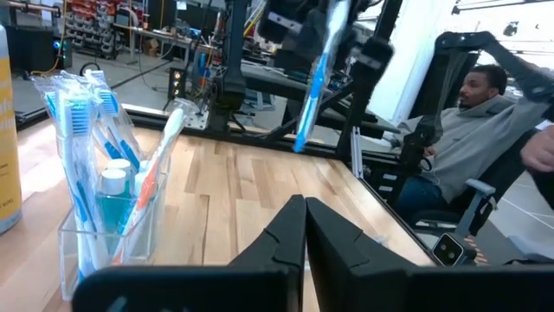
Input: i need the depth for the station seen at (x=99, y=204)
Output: Approximately 27.4 centimeters.
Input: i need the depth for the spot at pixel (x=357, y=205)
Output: Approximately 58.9 centimeters.
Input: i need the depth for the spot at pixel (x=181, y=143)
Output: Approximately 66.2 centimeters.
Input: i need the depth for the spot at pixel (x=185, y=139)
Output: Approximately 69.0 centimeters.
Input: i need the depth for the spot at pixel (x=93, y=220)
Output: Approximately 26.0 centimeters.
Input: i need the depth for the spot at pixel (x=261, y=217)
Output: Approximately 46.5 centimeters.
